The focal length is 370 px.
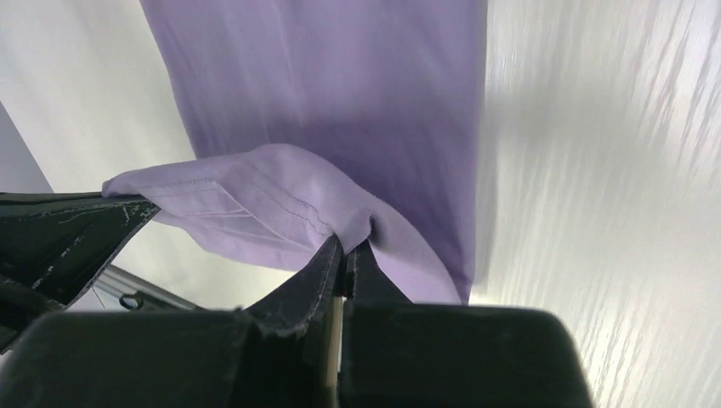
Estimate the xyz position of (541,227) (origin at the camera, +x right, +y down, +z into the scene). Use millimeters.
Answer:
(94, 13, 186)

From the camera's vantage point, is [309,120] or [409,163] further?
[309,120]

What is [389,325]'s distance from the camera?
33 mm

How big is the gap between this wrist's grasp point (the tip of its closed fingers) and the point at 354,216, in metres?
0.019

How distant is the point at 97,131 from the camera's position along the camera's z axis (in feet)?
1.278

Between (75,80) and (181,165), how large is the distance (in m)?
0.255

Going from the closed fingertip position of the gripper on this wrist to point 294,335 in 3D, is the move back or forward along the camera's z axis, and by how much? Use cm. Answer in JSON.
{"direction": "back", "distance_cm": 10.0}

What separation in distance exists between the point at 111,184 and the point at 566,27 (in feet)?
0.869

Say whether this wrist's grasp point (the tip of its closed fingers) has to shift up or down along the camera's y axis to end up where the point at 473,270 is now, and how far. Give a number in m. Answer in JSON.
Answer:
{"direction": "down", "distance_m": 0.023}

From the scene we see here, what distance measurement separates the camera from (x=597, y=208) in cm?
16.8

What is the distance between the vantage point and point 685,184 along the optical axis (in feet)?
0.480

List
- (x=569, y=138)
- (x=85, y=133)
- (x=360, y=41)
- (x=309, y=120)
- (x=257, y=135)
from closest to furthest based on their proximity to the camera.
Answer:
(x=569, y=138)
(x=360, y=41)
(x=309, y=120)
(x=257, y=135)
(x=85, y=133)

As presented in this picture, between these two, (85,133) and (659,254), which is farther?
(85,133)

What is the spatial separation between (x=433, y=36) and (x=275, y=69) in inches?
4.03

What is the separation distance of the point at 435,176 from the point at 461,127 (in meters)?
0.031

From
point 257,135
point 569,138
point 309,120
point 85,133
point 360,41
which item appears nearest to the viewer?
point 569,138

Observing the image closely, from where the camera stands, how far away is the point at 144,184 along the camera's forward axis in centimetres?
22.8

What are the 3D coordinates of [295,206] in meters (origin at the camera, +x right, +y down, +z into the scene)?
(-0.028, 0.002, 0.169)

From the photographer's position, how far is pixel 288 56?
21.7 cm

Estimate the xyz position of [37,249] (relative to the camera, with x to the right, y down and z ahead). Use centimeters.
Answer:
(-17.9, 2.7, 20.3)

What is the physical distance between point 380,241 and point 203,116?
20.1 centimetres

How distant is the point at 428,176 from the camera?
203 millimetres

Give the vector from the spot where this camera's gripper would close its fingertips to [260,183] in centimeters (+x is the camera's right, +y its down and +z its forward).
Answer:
(-4.2, -2.7, 3.2)

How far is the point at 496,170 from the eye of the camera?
184 millimetres

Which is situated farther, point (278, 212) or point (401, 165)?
point (401, 165)

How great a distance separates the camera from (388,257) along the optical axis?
16.2 cm

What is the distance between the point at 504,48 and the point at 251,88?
0.526 ft
